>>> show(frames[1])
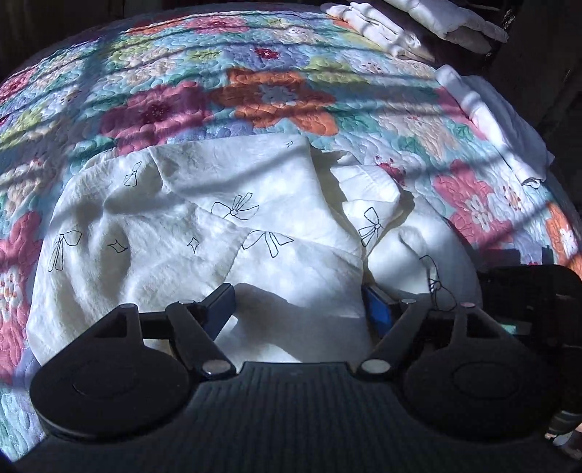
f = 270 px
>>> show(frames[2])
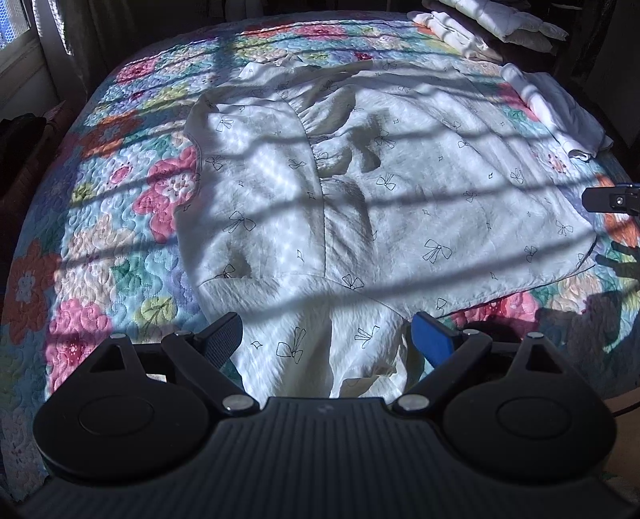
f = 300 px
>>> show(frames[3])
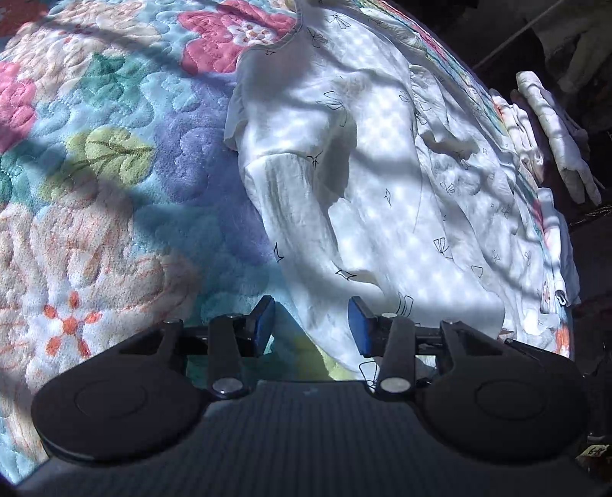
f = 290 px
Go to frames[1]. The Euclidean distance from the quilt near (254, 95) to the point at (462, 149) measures 34.2 cm.
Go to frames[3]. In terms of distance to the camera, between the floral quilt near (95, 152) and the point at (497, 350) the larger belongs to the floral quilt near (95, 152).
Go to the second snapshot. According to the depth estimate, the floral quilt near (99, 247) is 35.8 cm from the camera.
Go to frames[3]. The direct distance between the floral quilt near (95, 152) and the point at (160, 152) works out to 4.4 cm.
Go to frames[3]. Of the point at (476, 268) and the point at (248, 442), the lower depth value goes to the point at (248, 442).
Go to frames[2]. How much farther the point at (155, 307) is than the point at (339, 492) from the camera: 28.1 cm.
